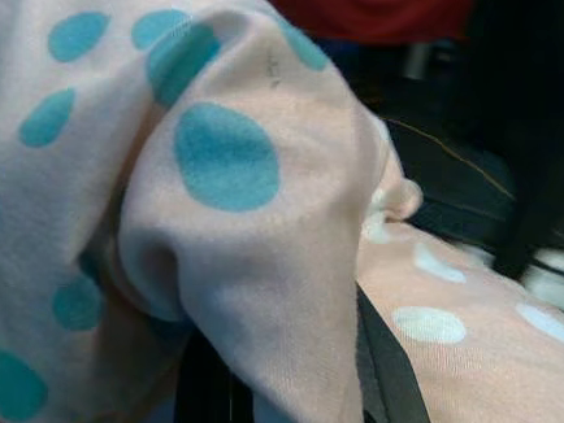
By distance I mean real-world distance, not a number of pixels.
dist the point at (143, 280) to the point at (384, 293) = 72 millimetres
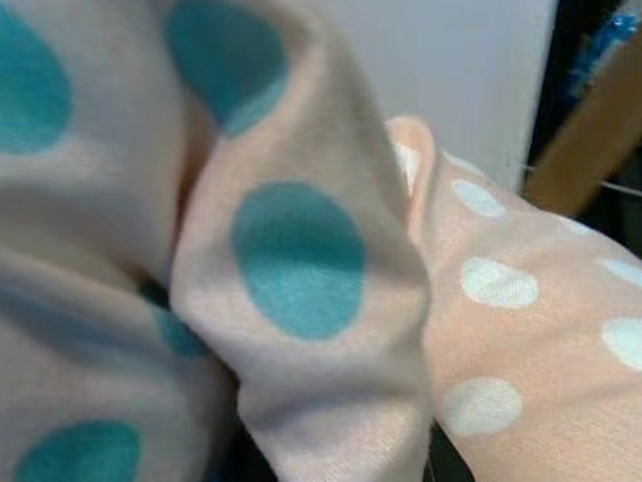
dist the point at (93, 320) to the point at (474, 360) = 71 millimetres
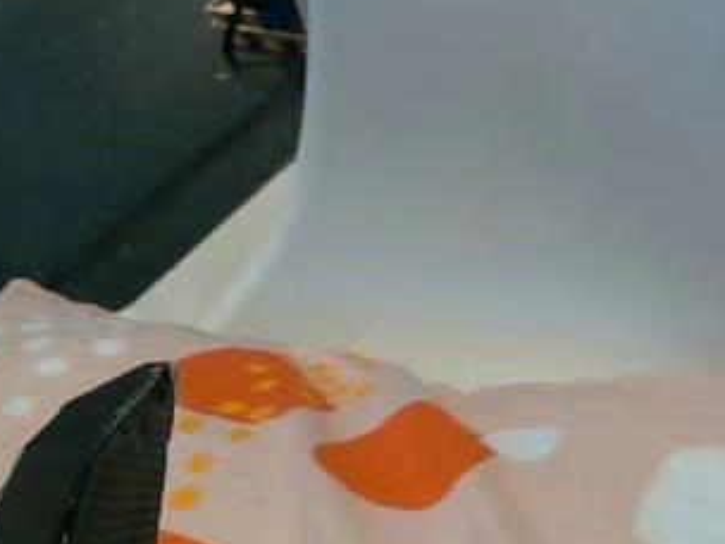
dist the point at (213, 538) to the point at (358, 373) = 102 millimetres
